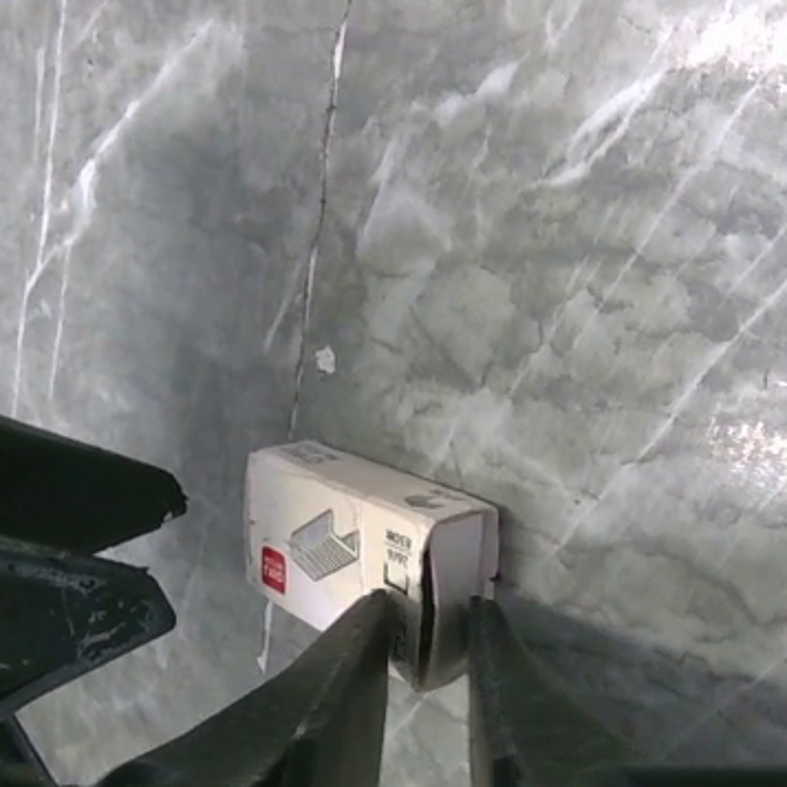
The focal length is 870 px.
Question: Say whether the arm needs to shift left or right to align with the box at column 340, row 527.
Answer: left

Question: Question for the scene: gripper goes 0.2 inches ahead in its facing direction — is the box still beyond it? Reply YES or NO.
Answer: YES

